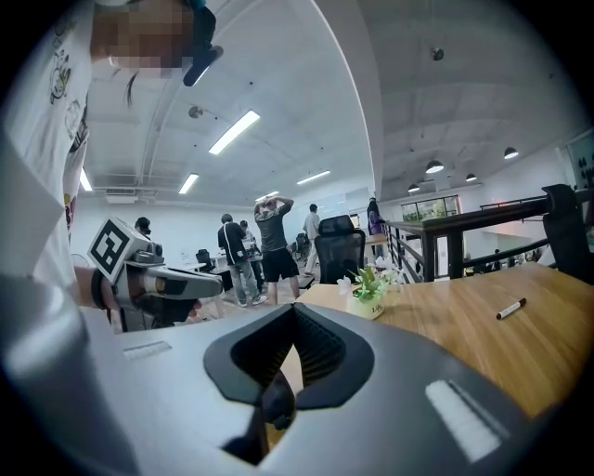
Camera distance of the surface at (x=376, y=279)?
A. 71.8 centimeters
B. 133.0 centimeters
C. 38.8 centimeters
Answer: C.
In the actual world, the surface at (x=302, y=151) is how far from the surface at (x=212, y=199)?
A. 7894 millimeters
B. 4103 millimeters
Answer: B.
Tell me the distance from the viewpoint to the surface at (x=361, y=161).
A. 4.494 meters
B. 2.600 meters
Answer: A.
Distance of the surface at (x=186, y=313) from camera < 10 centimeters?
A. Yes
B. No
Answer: B.
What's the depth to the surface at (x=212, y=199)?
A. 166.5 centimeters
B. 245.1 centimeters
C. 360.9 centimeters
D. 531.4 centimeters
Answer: D.
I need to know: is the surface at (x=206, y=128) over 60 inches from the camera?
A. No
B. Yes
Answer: B.
